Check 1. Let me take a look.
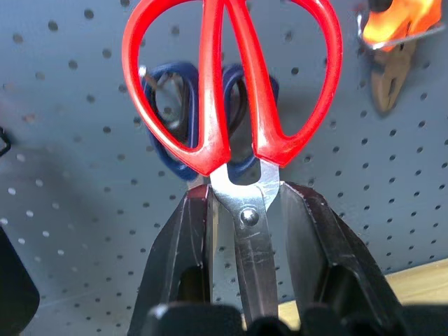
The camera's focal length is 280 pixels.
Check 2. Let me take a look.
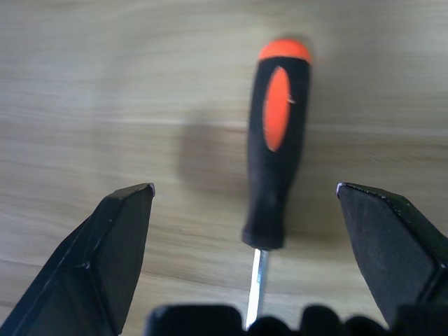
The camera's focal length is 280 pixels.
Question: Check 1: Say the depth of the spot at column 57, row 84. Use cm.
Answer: 20.1 cm

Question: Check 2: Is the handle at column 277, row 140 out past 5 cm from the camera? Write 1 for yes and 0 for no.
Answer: 1

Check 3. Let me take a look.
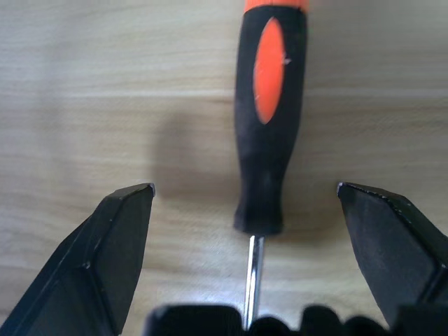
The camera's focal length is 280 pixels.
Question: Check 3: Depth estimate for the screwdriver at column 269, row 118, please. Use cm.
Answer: 9.2 cm

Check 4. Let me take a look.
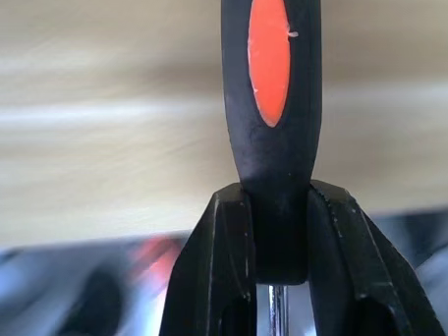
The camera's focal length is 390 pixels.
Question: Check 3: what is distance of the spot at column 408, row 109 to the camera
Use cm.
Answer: 10.0 cm

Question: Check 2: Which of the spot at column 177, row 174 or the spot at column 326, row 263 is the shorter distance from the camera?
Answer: The spot at column 326, row 263

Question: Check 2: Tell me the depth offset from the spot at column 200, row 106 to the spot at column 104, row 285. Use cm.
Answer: -7.4 cm

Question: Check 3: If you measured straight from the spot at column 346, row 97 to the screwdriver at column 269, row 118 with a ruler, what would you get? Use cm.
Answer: 3.5 cm

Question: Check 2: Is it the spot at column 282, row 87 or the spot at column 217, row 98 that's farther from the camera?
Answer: The spot at column 217, row 98

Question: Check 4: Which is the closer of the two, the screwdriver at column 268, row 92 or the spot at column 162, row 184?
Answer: The screwdriver at column 268, row 92

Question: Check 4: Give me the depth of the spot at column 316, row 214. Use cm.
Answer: 8.1 cm

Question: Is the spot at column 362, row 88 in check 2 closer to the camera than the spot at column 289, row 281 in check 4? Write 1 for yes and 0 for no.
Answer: 0

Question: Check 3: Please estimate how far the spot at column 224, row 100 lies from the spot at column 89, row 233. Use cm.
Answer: 7.2 cm

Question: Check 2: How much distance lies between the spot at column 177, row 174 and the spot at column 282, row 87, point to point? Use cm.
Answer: 6.5 cm

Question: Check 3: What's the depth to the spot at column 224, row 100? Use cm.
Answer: 11.3 cm

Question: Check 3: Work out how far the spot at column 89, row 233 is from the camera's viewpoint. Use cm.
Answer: 6.8 cm

